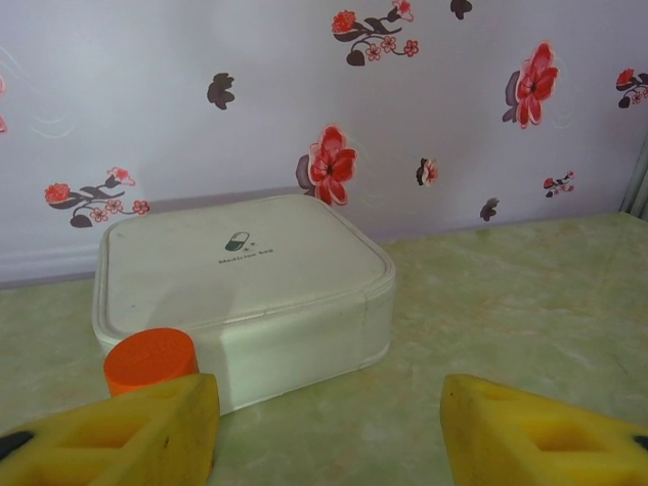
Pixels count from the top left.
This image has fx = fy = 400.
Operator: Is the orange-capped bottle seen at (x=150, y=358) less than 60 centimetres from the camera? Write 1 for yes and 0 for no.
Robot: 1
